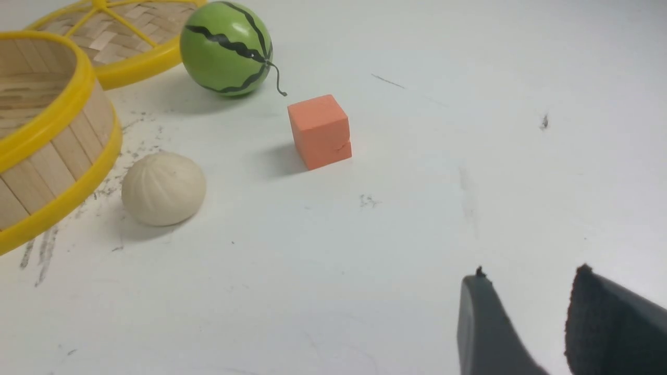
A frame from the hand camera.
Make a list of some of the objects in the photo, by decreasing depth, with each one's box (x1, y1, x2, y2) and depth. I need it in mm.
bamboo steamer basket: [27, 0, 207, 90]; 475 mm
green toy watermelon: [180, 1, 287, 96]; 375 mm
orange block: [288, 95, 352, 170]; 324 mm
bamboo steamer basket: [0, 31, 122, 255]; 314 mm

